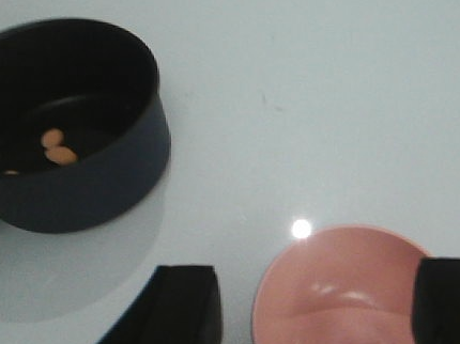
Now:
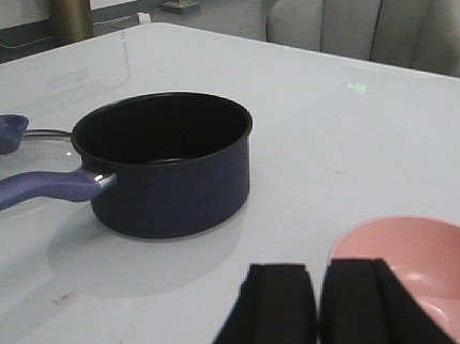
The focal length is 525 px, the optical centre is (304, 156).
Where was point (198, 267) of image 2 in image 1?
[112, 272]
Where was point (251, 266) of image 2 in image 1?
on the gripper
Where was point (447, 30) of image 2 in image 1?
out of view
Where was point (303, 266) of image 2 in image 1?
on the gripper
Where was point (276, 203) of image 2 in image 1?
[204, 164]
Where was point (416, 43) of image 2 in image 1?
out of view
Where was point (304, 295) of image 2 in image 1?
on the gripper
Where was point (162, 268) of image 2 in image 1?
[69, 277]
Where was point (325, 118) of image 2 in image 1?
[266, 12]
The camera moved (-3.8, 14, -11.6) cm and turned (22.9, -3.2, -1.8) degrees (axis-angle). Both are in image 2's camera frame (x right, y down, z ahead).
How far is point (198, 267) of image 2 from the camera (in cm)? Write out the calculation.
In image 1: (112, 272)
Lens distortion: small
Without the rotation = (112, 272) rotated by (-22.9, 3.2, 1.8) degrees = (104, 515)
Disparity in y = 515 − 267 = 248 px
Pixels from centre = 515 − 156 = 359 px
Depth = (focal length × move down − pixels from centre × move ahead) ÷ disparity = (525 × 14 − 359 × (-11.6)) ÷ 248 = (7350 − (-4164.4)) ÷ 248 = 11514.4 ÷ 248 = 46.4 cm
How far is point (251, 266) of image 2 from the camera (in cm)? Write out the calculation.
In image 1: it moves with the camera, so can't triangulate
Estimated depth ≈ 10.7 cm
